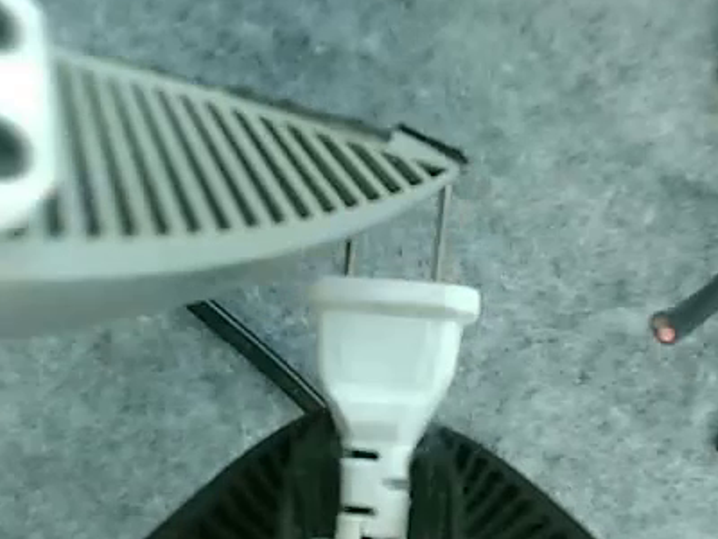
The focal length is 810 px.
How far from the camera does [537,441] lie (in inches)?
7.42

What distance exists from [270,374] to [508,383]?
5.6 cm

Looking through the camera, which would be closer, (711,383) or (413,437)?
(413,437)

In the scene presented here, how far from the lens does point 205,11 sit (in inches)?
7.87

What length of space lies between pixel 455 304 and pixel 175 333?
10.2 cm

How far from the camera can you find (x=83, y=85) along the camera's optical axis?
7.4cm

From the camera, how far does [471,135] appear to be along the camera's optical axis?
195 millimetres

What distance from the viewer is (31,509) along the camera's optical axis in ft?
0.628

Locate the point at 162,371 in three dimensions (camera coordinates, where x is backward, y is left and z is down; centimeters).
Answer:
(-19.3, 4.5, 2.4)

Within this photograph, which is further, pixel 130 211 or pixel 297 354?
pixel 297 354

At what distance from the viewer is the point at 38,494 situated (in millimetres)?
192

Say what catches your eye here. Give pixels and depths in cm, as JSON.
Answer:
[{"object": "white two-prong plug", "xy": [383, 345], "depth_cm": 11.1}]

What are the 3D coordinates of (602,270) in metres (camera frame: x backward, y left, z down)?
(-0.191, -0.059, 0.000)

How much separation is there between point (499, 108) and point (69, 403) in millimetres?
122

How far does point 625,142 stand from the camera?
194 mm

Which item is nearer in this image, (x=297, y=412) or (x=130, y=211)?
(x=130, y=211)

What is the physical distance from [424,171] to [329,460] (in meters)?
0.042

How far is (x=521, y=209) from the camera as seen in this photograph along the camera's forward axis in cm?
19.3
